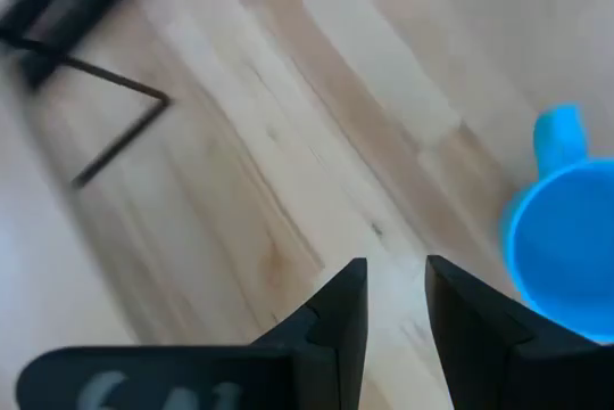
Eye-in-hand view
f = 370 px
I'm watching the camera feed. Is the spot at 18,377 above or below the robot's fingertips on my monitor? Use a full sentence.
The spot at 18,377 appears below the robot's fingertips in the photo.
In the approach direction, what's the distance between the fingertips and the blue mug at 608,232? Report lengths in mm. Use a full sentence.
For the fingertips to be even with the blue mug at 608,232, the arm must advance 128 millimeters.
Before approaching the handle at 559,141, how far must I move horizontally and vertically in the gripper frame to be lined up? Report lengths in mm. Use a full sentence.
The in-plane displacement from the gripper axis to the handle at 559,141 amounts to 90 millimeters right and 24 millimeters up.
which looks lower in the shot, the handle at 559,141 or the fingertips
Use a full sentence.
In the shot, the fingertips appear lower than the handle at 559,141.
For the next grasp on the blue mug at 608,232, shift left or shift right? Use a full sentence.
Relative to my fingers, the blue mug at 608,232 is on my right.
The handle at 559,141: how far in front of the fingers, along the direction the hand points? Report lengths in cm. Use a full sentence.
Along the gripper's pointing direction, the handle at 559,141 lies ahead of the fingertips by 8.9 centimeters.
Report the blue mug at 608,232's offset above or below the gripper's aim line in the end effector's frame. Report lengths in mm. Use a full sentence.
The up/down move of the end effector in its own frame that lines it up with the blue mug at 608,232 is 43 millimeters down.
